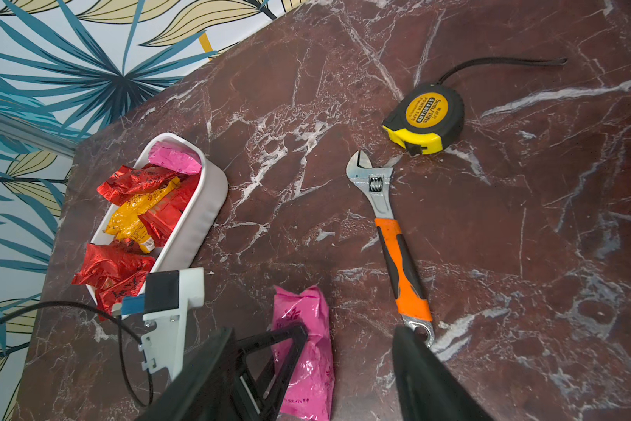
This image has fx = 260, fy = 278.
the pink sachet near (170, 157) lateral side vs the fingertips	Left.
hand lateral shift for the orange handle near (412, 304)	Right: 9.5 centimetres.
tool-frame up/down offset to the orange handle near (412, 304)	Down: 10.8 centimetres.
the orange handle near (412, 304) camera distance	24.2 centimetres.
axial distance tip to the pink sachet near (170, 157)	24.7 centimetres.
